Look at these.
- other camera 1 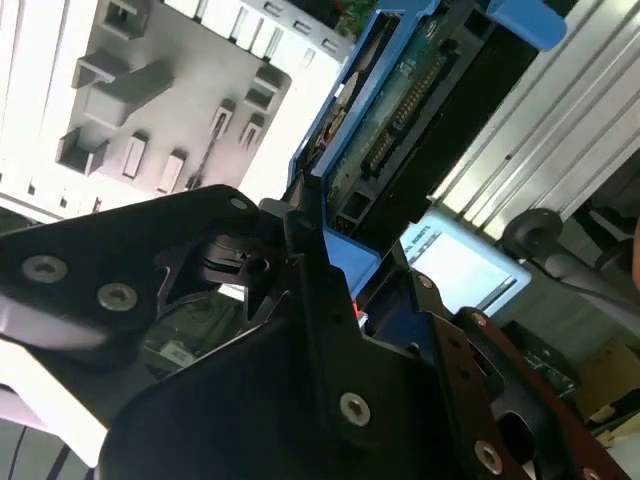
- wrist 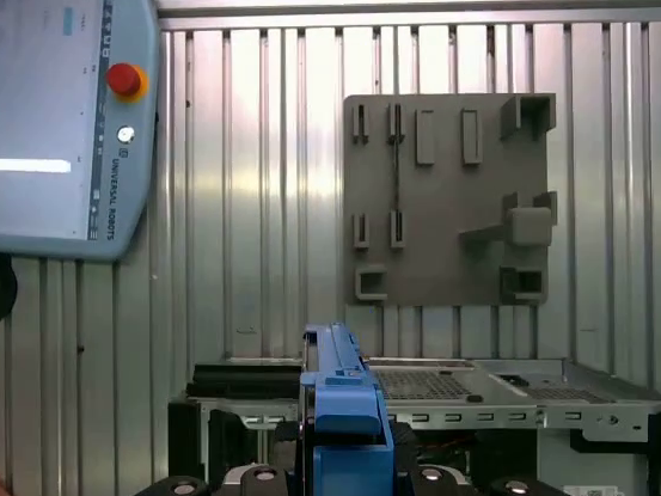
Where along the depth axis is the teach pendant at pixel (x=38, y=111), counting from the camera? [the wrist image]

Depth: 46.6 cm.

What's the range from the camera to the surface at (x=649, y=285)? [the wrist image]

Roughly 49.9 cm from the viewpoint.

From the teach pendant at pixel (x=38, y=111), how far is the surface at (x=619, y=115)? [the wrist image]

59.8 cm

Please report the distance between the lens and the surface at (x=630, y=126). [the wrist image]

Maybe 50.8 cm.

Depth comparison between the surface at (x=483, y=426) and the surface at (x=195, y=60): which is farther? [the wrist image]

That's the surface at (x=195, y=60).

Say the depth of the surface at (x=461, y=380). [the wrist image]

39.7 cm from the camera.

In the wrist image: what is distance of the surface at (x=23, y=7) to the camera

I'd estimate 46.8 cm.

